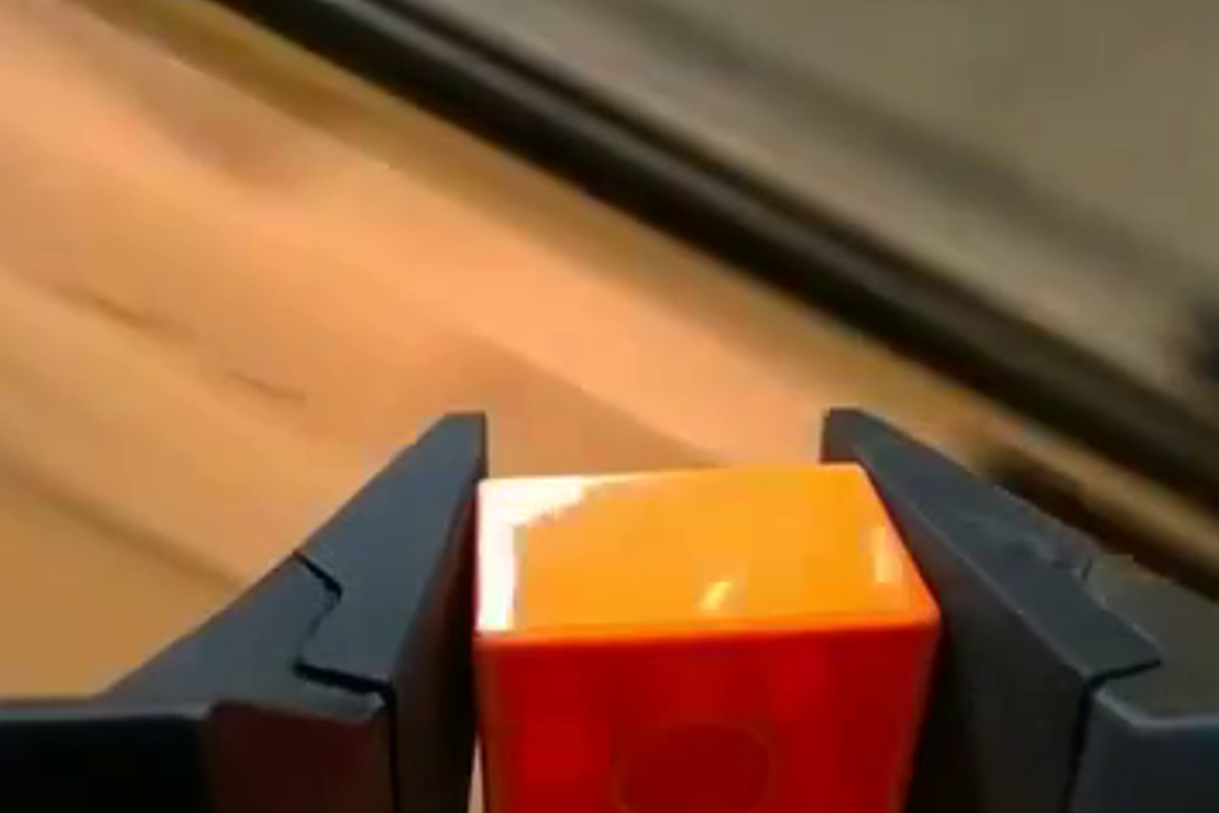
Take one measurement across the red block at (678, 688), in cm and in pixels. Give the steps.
Real size ~ 3.0 cm
Edges: (480, 688), (928, 688)
Size in the image = 928 - 480 = 448 px
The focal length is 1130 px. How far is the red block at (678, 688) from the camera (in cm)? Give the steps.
Distance = focal length * real size / size in the image = 1130 * 3.0 / 448 = 7.6 cm
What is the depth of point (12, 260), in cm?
24.7
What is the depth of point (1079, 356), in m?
0.29
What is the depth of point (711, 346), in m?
0.28
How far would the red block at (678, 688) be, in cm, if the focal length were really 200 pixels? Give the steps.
Distance = focal length * real size / size in the image = 200 * 3.0 / 448 = 1.3 cm
